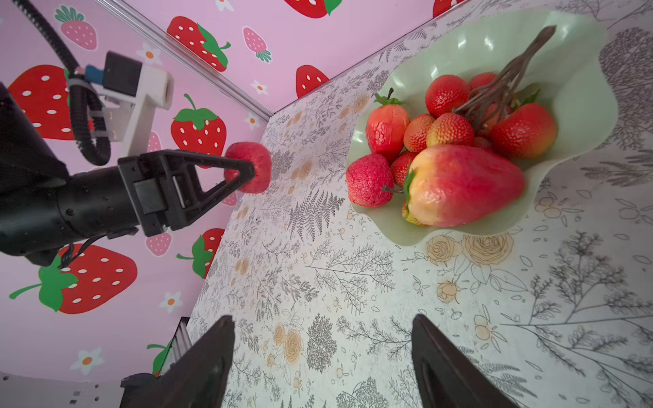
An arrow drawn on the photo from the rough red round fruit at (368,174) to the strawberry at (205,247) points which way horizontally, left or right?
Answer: left
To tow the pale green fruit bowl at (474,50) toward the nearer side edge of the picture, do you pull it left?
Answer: no
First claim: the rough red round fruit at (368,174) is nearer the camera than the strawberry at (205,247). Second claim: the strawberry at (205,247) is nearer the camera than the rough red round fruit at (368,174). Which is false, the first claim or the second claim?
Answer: the second claim
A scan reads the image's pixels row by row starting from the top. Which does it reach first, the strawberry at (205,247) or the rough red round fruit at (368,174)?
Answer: the rough red round fruit
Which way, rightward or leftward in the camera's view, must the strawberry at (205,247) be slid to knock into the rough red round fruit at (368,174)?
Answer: rightward
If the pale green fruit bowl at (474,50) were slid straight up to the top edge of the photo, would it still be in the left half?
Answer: no
